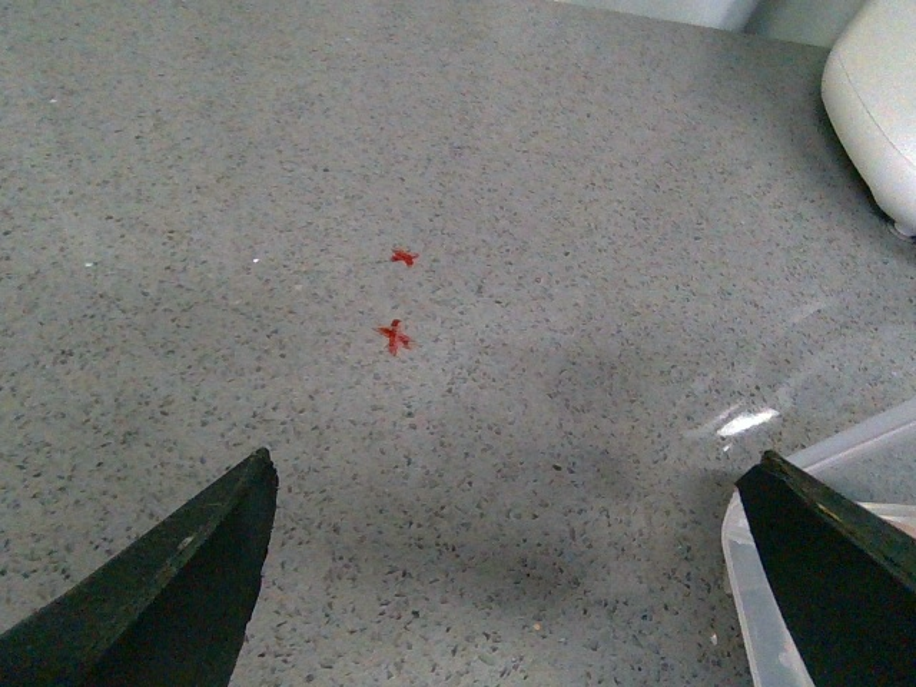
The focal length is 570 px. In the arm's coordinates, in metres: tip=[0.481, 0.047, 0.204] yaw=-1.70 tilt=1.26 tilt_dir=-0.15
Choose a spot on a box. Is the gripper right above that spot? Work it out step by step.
Box: at (866, 480)
Spot straight below the gripper: (453, 645)
Offset right in the image ≈ 0.177 m
Offset up in the image ≈ 0.071 m
Image right, in the arm's axes = (cos(yaw), sin(yaw)) = (cos(-1.70), sin(-1.70)) = (-0.129, -0.992)
Image up, in the arm's axes = (-sin(yaw), cos(yaw)) = (0.992, -0.129)
Move = offset right · image right + offset up · image up = 0.177 · (-0.129, -0.992) + 0.071 · (0.992, -0.129) = (0.048, -0.185) m
Target = tip + move = (0.481, 0.047) + (0.048, -0.185) = (0.529, -0.138) m
Distance to move = √(0.048² + (-0.185)²) = 0.191 m
Lined up (within 0.02 m)? 0.191 ≥ 0.02, so no
